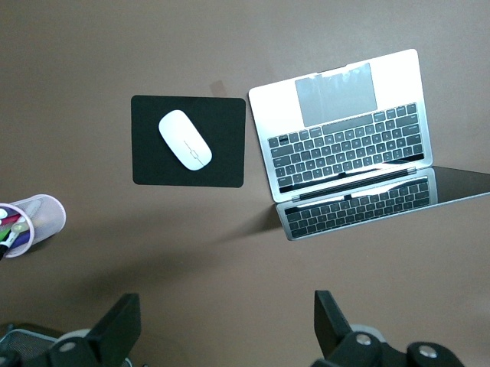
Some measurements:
Going by the hand-eye camera, the hand must shift toward the silver-grey laptop located at (344,130) up.
To be in line with the silver-grey laptop located at (344,130), the fingertips should slide 18 centimeters right.
The approach depth from the fingertips to the silver-grey laptop located at (344,130) is about 38 centimeters.
